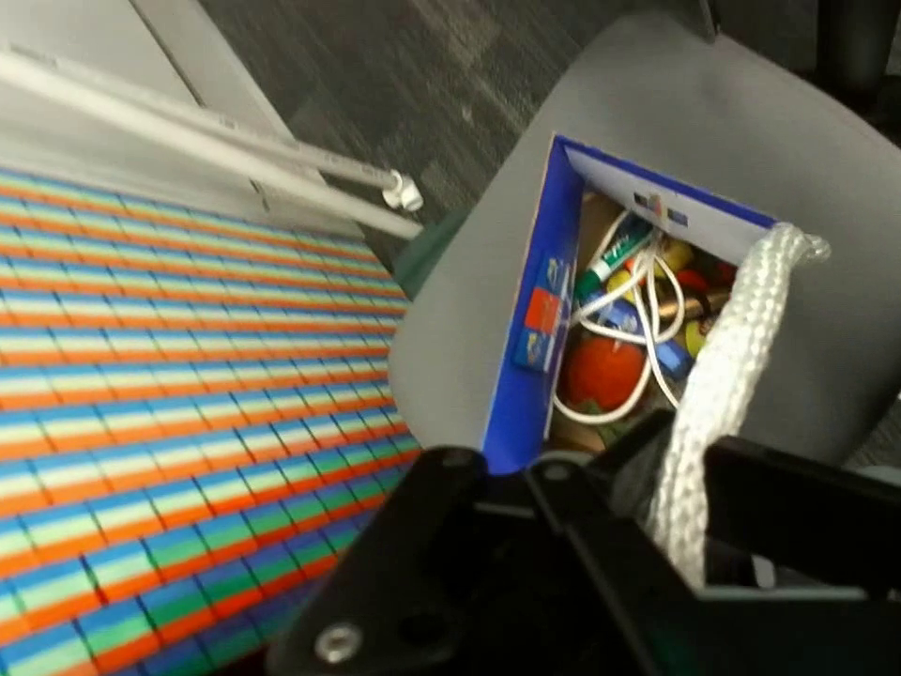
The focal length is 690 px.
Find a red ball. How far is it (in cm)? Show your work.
Position in the image: (604, 364)
Edge pixels: (593, 401), (611, 339)
Span in pixels = √((611 − 593)² + (401 − 339)²) = 65 px
Actual span ≈ 5.8 cm
Depth = focal length × actual span ÷ span in pixels = 690 × 5.8 ÷ 65 = 61.6 cm
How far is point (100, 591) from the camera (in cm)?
45.4
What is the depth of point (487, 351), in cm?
76.0
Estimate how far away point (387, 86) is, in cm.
147.1
